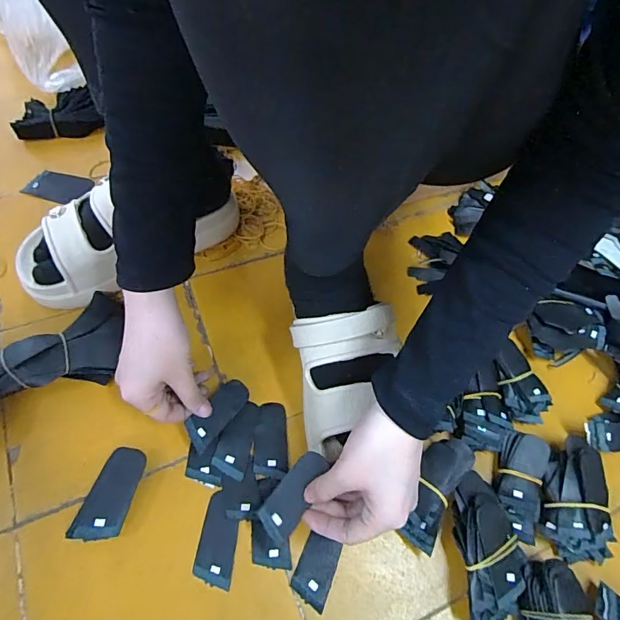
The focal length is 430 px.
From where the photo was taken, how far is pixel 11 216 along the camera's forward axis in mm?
533

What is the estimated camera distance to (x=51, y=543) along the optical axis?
364 millimetres

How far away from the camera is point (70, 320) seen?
0.457m

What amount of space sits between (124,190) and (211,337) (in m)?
0.192

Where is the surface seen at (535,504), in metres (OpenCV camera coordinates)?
(0.210, 0.181, 0.404)

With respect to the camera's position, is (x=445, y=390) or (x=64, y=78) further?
(x=64, y=78)

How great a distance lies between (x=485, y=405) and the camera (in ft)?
1.401

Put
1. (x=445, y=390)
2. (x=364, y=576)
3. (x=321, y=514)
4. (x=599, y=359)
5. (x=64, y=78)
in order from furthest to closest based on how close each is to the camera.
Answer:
(x=64, y=78)
(x=599, y=359)
(x=364, y=576)
(x=321, y=514)
(x=445, y=390)

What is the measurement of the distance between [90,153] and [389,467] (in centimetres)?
56.8

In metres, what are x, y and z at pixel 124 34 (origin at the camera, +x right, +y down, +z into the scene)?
(-0.127, -0.189, 0.297)

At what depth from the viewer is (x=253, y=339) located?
483 mm

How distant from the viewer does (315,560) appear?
377 mm

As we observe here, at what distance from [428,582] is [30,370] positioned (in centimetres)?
40.8

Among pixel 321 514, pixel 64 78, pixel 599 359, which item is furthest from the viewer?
pixel 64 78

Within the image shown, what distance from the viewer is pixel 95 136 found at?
614 millimetres

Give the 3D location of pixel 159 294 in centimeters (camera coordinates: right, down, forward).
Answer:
(-11.8, -1.2, 34.1)

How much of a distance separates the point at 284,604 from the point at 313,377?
0.189 meters

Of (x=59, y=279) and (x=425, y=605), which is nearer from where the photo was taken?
(x=425, y=605)

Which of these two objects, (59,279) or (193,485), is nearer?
(193,485)

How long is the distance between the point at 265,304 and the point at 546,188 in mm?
316

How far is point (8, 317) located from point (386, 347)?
0.399 metres

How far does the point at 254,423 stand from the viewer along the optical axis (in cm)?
43.0

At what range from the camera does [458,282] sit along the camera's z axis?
306mm
